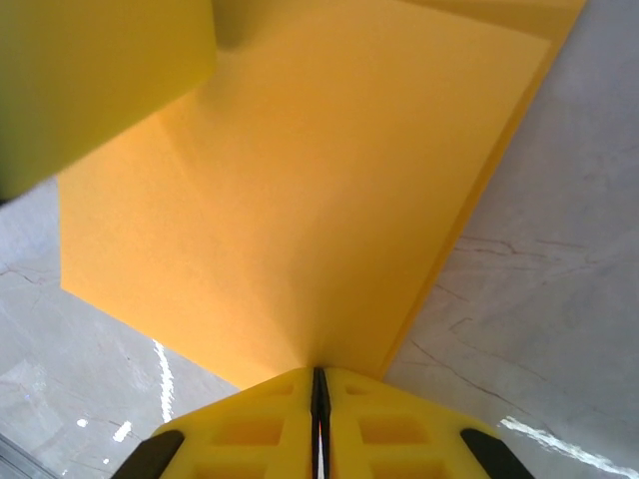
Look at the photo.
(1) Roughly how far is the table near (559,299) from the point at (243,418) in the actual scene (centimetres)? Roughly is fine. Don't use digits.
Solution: Six centimetres
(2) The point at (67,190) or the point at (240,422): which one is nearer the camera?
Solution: The point at (240,422)
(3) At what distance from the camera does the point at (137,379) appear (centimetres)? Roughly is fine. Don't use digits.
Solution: Thirteen centimetres
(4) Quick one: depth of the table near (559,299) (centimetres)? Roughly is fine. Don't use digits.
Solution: Six centimetres
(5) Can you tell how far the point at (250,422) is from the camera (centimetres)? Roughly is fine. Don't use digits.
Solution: Seven centimetres
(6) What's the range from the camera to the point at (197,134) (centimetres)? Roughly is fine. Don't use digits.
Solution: Eight centimetres
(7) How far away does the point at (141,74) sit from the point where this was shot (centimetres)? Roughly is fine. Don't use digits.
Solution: Five centimetres
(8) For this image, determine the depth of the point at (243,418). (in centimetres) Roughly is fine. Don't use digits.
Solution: Seven centimetres
